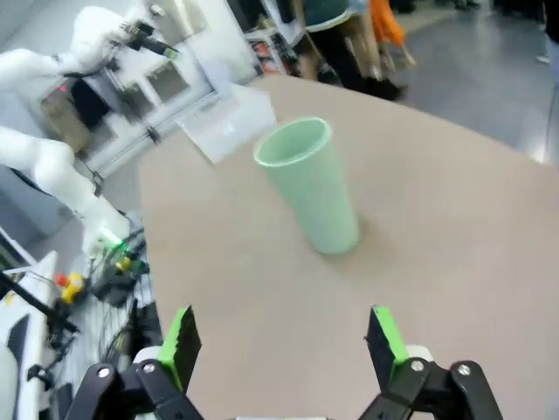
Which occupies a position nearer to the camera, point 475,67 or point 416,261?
point 416,261

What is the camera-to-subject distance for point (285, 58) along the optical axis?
2.908 metres

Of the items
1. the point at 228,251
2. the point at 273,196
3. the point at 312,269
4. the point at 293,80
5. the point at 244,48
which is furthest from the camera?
the point at 244,48

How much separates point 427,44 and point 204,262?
357.3 cm

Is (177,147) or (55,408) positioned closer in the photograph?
(55,408)

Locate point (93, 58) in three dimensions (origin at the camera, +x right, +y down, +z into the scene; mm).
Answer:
(-534, -470, 713)

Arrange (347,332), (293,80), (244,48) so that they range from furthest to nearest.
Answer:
1. (244,48)
2. (293,80)
3. (347,332)

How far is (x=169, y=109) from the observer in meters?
3.816

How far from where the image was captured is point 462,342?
0.264 metres

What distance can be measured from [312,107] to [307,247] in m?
0.440

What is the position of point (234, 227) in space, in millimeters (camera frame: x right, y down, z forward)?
(-77, 10, 534)

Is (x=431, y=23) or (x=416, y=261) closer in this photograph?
(x=416, y=261)

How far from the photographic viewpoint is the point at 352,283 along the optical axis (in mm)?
369

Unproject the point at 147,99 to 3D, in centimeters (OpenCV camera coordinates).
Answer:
(-168.6, -155.6, 358.0)

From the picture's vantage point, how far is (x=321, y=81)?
299.6cm

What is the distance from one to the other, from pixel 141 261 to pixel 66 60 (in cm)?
65.3

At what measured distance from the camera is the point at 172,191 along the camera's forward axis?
734 millimetres

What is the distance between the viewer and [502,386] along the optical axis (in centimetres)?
21.5

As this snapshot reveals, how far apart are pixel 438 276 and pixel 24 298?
76.6cm

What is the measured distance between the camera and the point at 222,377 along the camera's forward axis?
0.347 m

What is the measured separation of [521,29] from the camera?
2.459 meters

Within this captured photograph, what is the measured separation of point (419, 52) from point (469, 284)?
10.816 feet

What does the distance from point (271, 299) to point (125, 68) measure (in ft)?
12.954
